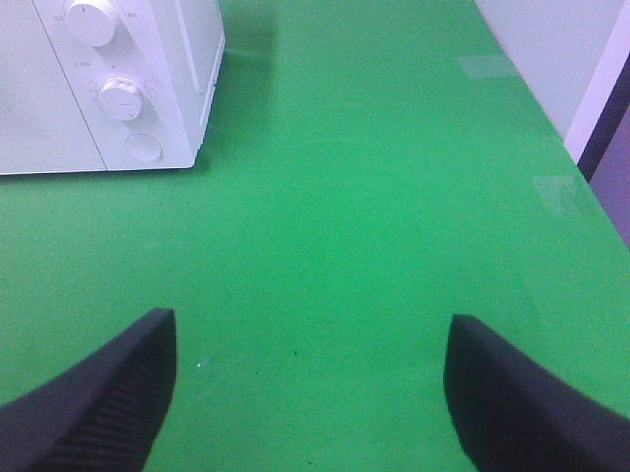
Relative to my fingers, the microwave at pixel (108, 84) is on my left.
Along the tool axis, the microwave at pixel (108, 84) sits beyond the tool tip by 0.354 m.
